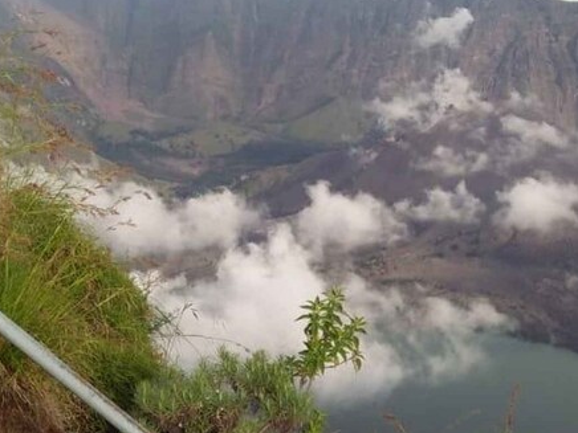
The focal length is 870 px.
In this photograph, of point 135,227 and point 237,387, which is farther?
point 135,227

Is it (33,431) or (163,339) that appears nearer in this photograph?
(33,431)

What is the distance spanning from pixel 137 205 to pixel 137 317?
267cm

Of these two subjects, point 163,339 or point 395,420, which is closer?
point 395,420

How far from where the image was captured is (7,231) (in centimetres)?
502

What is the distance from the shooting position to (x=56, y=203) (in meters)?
6.01

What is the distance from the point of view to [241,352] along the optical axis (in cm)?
515

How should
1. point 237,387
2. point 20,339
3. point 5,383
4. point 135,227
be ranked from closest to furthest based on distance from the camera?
point 20,339, point 5,383, point 237,387, point 135,227

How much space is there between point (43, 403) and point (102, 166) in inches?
106

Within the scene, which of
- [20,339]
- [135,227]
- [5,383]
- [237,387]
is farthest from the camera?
[135,227]

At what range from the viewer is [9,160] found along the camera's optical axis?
5.93 meters

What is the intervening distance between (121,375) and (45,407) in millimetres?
821

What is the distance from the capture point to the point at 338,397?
2976 inches

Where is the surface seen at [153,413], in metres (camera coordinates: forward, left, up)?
(4.19, 0.64, -0.93)

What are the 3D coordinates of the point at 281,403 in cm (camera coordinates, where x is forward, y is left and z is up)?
(449, 3, -96)

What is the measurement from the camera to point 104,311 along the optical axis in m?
5.53

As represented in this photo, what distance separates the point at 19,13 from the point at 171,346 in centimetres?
286

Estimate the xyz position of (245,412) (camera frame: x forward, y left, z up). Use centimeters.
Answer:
(440, 21, -98)

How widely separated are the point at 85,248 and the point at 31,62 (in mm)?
1393

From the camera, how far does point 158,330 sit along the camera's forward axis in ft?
19.2

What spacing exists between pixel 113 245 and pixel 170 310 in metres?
0.73

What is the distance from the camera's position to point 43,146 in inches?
231

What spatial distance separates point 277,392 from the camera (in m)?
4.53
